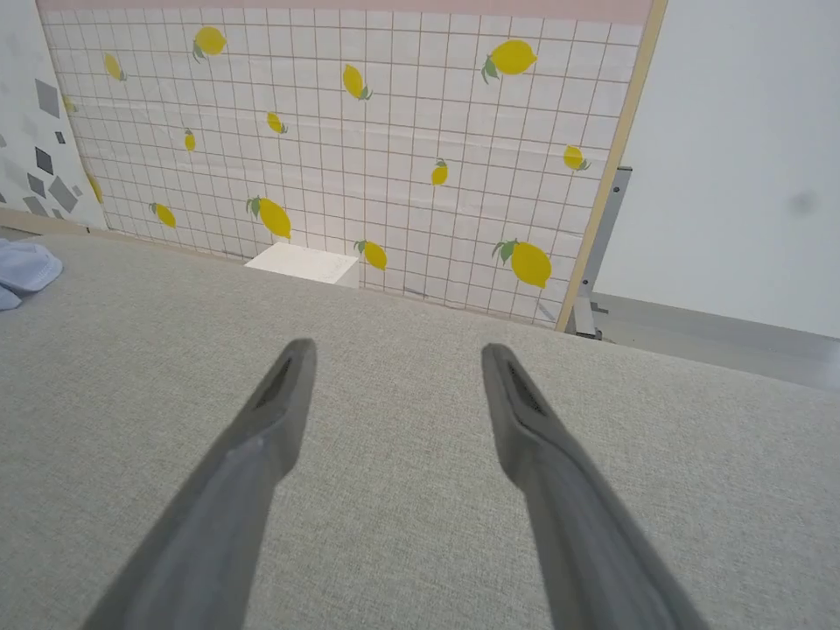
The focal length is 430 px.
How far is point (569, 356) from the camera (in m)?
0.366
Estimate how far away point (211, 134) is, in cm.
97.3
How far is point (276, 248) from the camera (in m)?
1.043
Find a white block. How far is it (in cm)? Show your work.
Position in the image: (318, 265)
Opposite edges: (260, 254), (357, 273)
Span in pixels = √((357 − 260)² + (273 − 254)²) = 99 px
Physical span ≈ 24.0 cm
Distance = focal length × physical span ÷ span in pixels = 430 × 24.0 ÷ 99 = 104.2 cm
